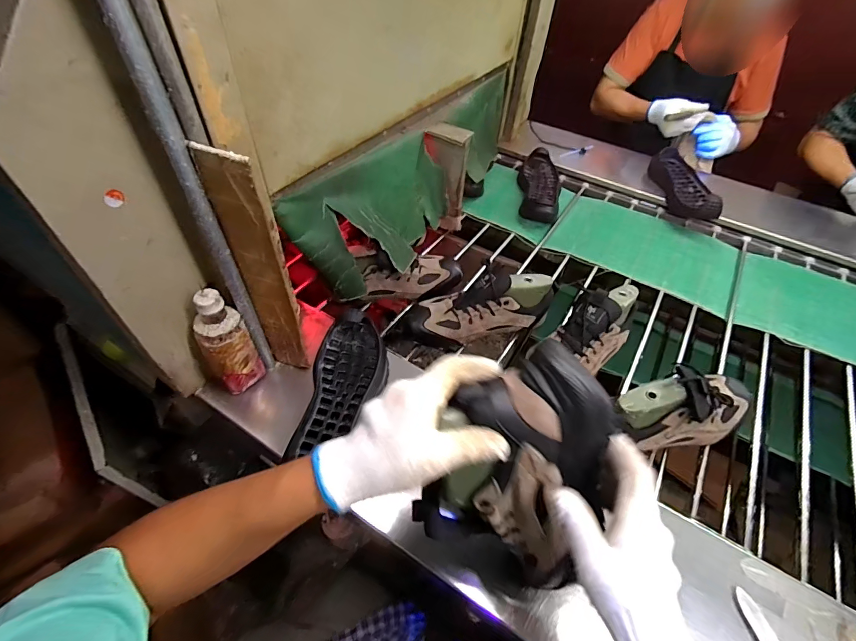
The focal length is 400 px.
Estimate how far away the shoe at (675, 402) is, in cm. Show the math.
Opposite edges: (615, 402), (753, 402)
Physical size across the view ≈ 20.7 cm
Size in the image = 753 − 615 = 138 px
Distance from the camera = focal length × physical size / size in the image = 400 × 20.7 / 138 = 60.0 cm
